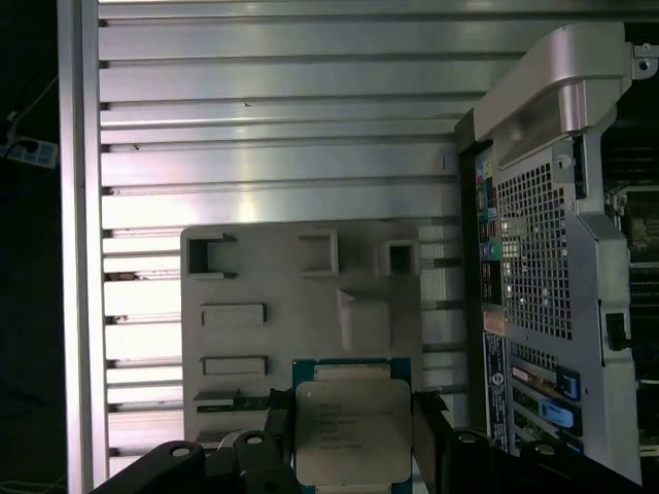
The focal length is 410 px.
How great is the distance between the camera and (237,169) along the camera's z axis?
1.237 ft

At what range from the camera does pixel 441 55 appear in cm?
38.8

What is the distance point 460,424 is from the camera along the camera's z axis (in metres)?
0.38

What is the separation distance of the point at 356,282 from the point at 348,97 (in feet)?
0.57

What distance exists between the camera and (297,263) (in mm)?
370

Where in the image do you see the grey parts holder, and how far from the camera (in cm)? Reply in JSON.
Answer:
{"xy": [300, 310], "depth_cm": 36.9}

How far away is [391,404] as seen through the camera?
145mm

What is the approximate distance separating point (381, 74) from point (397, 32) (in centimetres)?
4.5

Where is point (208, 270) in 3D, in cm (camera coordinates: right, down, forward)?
(-10.9, 1.6, 36.8)

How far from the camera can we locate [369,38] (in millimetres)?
386

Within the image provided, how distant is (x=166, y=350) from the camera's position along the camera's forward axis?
0.37 m

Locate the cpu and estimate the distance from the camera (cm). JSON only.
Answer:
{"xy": [352, 430], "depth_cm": 14.3}

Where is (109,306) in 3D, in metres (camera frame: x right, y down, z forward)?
(-0.201, 0.049, 0.369)

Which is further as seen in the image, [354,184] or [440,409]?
[354,184]

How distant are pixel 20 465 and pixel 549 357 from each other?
1.46 meters

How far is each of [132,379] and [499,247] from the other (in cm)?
34.2

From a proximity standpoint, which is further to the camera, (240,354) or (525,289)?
(240,354)

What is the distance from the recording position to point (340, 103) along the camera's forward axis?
0.38 metres

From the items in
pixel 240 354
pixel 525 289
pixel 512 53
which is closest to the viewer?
pixel 525 289
